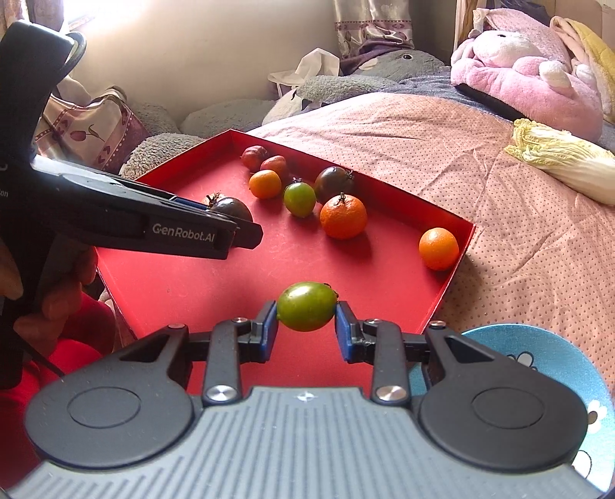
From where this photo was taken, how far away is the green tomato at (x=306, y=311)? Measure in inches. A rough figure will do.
~5 inches

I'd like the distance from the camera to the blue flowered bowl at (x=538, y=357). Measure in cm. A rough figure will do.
~15 centimeters

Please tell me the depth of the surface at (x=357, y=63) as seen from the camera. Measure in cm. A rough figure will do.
~117 centimeters

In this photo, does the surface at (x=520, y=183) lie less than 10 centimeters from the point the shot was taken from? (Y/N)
N

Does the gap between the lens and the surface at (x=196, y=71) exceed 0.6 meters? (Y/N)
Y

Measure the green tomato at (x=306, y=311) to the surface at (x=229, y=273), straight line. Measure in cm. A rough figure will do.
~13 centimeters

